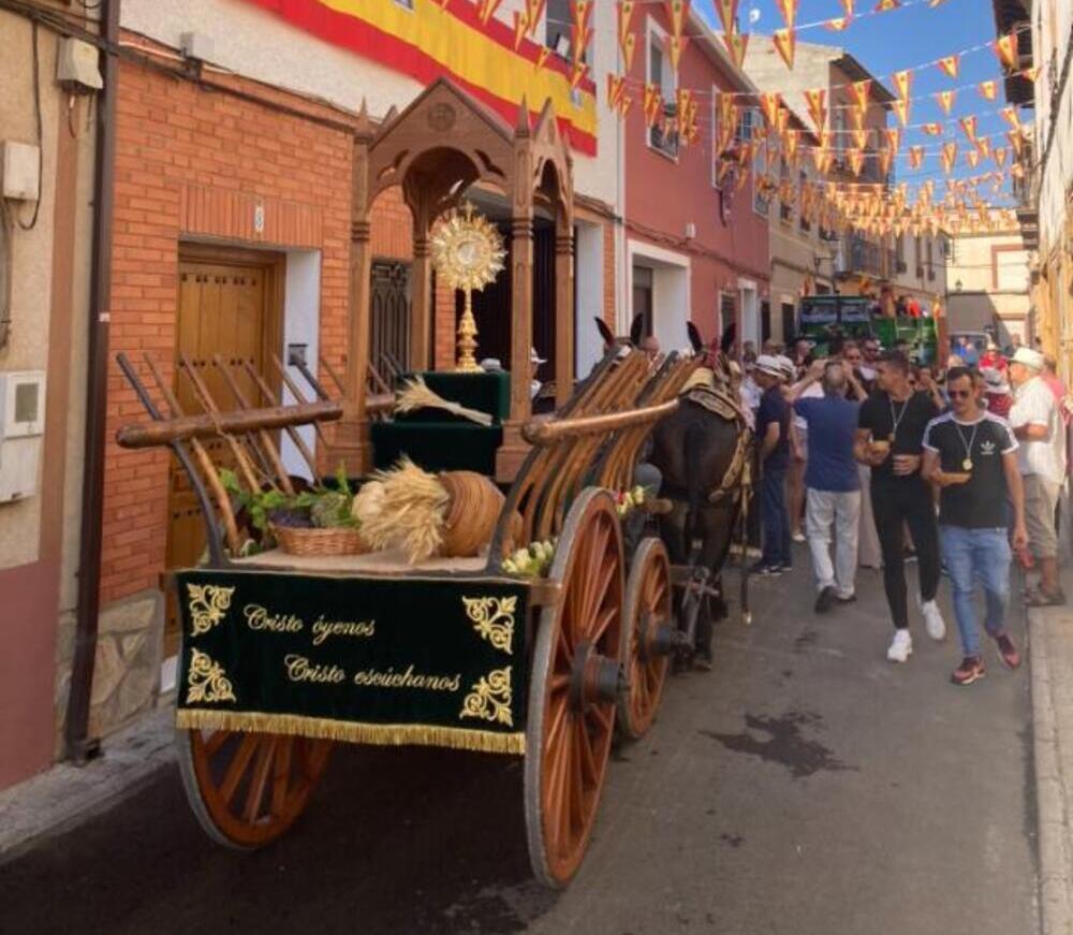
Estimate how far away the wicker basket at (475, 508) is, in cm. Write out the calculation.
Endpoints: (470, 471), (470, 557)
Real size ≈ 28.0 cm
Size in the image = 557 - 471 = 86 px
Focal length ≈ 1030 px
Distance = focal length · real size / size in the image = 1030 · 28.0 / 86 = 335.3 cm
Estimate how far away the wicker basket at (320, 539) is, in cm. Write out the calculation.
Endpoints: (275, 540), (364, 542)
Real size ≈ 30.3 cm
Size in the image = √((364 - 275)² + (542 - 540)²) = 89 px
Distance = focal length · real size / size in the image = 1030 · 30.3 / 89 = 350.7 cm
